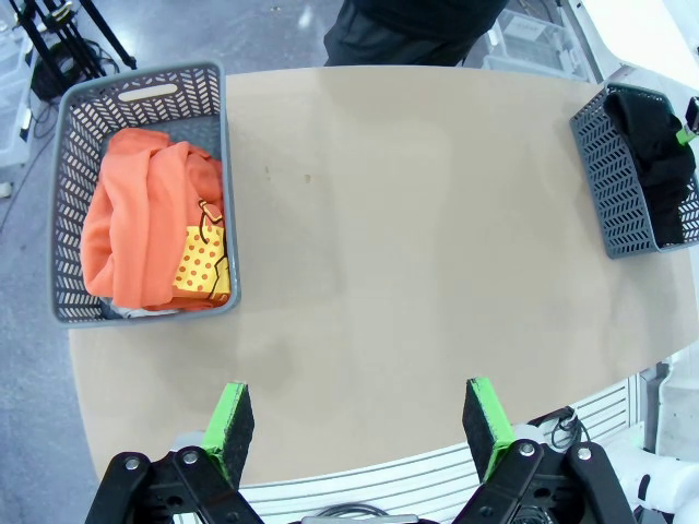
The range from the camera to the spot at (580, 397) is 56 centimetres.
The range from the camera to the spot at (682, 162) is 46 centimetres.
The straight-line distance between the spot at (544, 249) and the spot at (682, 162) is 30 centimetres.
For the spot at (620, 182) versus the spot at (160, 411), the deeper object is the spot at (620, 182).
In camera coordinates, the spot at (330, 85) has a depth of 57 centimetres.
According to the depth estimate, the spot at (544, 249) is 58 centimetres from the camera.
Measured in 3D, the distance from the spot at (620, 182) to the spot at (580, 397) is 37 centimetres.
